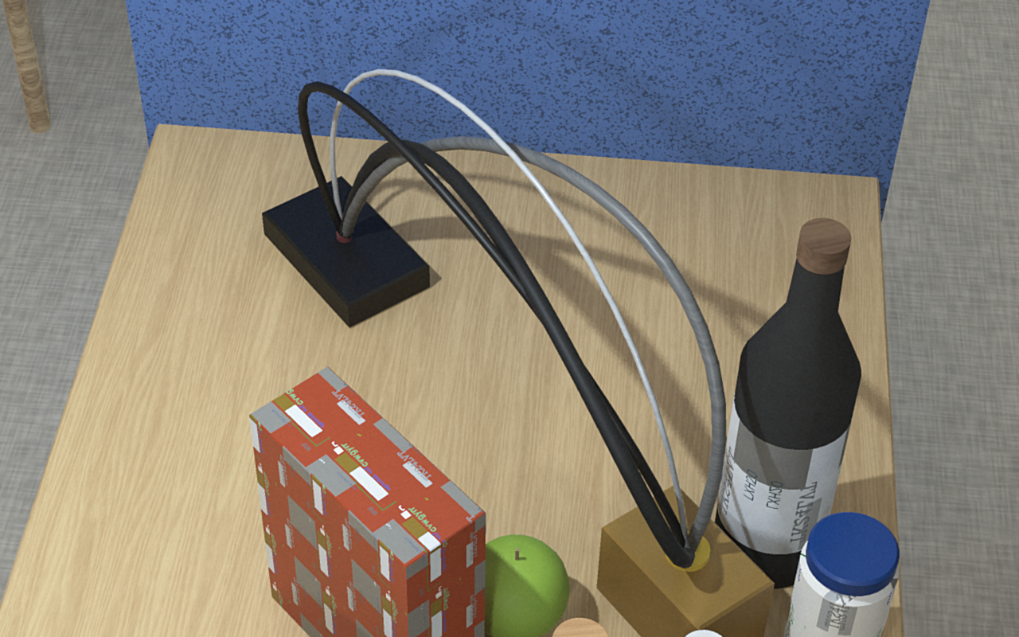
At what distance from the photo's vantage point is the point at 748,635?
4.174 feet

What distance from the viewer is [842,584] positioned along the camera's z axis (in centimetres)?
119.4

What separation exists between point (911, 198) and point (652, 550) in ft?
4.456

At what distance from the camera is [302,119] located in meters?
1.414

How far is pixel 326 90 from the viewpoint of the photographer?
1.324 meters

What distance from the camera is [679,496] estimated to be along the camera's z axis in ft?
4.048

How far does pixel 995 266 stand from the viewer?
242.9 cm

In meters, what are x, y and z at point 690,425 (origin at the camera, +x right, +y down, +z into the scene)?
(0.133, 0.079, 1.425)

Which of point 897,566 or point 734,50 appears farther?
point 734,50

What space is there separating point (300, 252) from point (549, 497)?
289 mm

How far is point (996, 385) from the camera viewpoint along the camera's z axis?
2.293 metres

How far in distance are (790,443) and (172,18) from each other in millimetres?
647

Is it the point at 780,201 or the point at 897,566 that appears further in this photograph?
the point at 780,201

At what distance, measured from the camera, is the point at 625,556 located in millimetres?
1262

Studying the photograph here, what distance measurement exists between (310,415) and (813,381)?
30.6cm

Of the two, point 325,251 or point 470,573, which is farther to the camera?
point 325,251

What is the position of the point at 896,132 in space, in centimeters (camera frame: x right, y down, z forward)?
(31.4, -15.1, 157.4)
